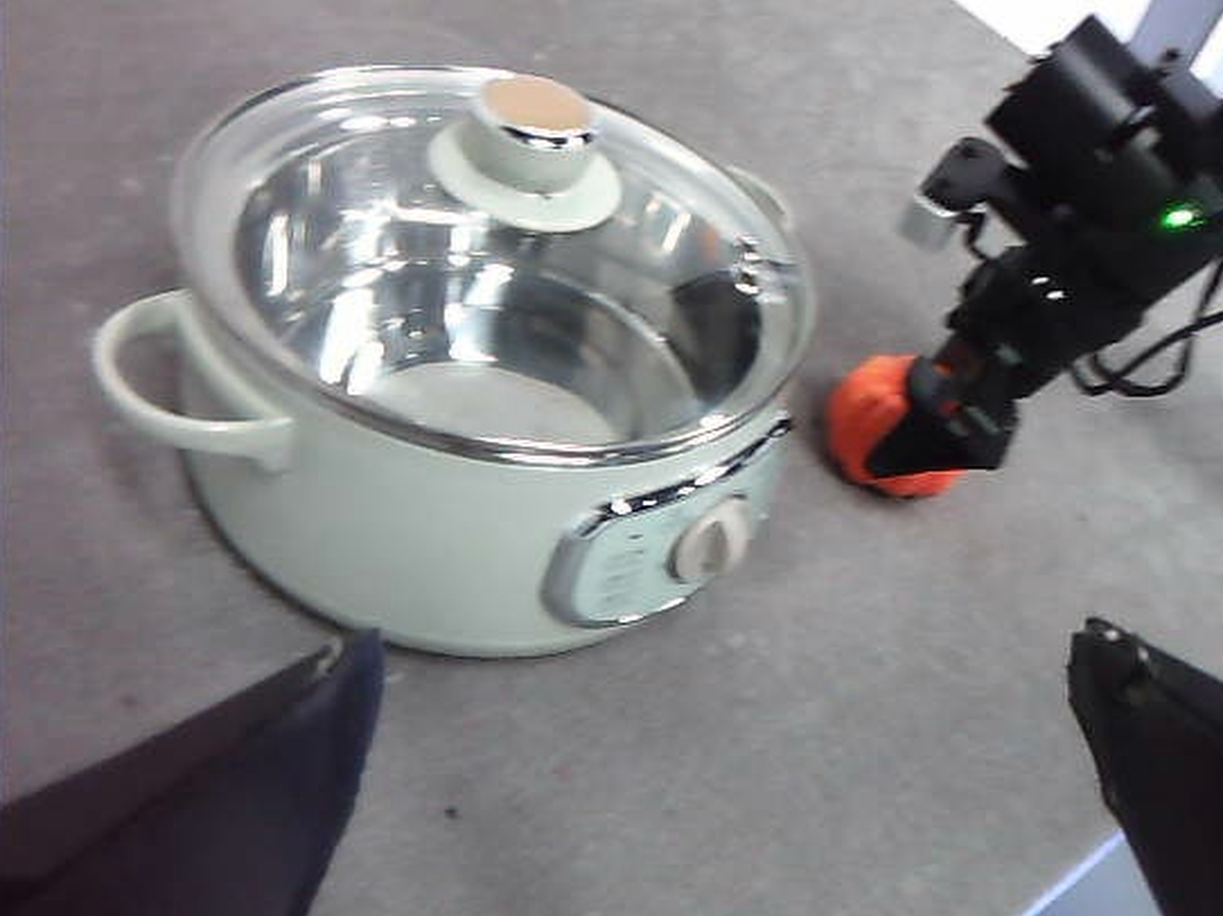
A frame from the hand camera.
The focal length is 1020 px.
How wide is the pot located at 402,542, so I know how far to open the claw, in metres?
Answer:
0.244 metres wide.
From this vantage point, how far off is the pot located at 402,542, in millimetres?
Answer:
I'd estimate 361 millimetres.
